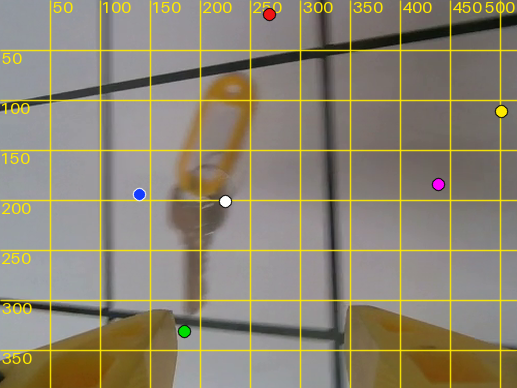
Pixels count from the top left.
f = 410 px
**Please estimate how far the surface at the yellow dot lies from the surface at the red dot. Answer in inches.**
3.4

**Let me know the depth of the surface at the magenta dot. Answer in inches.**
5.1

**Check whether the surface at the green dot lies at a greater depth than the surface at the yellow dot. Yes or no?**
Yes

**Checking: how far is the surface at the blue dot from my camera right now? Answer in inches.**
6.8

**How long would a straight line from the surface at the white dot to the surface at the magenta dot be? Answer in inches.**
2.9

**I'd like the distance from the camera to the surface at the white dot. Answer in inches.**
6.2

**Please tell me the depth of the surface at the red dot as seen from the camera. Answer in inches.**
6.0

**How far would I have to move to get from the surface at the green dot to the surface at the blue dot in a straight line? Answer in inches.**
2.3

